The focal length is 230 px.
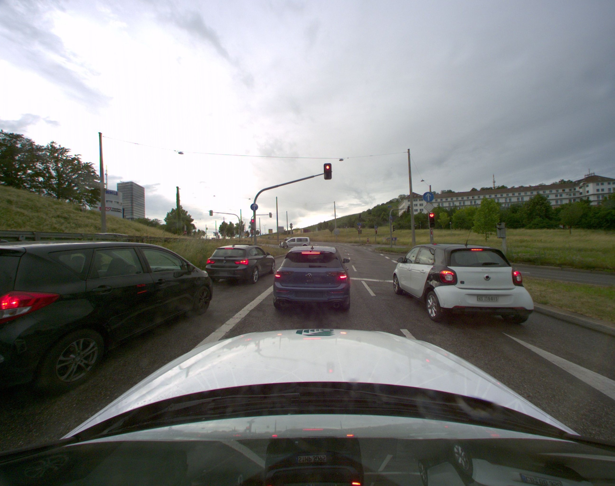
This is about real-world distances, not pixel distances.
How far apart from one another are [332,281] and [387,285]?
4.38m

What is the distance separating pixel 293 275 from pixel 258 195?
14.5m

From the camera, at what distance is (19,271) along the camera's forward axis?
2.22m

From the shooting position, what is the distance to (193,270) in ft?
14.6

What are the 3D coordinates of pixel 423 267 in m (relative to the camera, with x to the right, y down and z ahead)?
(2.46, 0.56, 5.04)

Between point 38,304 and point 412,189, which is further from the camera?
point 412,189

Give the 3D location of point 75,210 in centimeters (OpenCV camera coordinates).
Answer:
(-3156, -408, 3066)

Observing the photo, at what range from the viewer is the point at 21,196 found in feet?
85.2

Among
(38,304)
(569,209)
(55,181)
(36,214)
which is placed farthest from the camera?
(569,209)

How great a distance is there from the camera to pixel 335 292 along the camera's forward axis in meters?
4.73

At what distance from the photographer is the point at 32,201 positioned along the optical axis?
83.5 ft

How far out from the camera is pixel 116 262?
11.3 ft

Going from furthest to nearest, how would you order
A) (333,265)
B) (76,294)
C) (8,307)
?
(333,265) > (76,294) > (8,307)

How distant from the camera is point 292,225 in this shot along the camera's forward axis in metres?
48.2

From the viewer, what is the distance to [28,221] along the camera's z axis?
19.9 m

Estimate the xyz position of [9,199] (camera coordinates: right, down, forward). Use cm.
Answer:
(-3003, -413, 2283)

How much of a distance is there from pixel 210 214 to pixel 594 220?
8438 cm

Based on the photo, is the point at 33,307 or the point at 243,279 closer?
the point at 33,307

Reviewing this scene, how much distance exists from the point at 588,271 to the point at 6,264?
21.5 metres

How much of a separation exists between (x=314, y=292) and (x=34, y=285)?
375cm

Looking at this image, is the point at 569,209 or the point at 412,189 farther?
the point at 569,209

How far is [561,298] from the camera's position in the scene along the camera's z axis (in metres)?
5.60

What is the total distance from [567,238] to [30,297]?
5510 cm
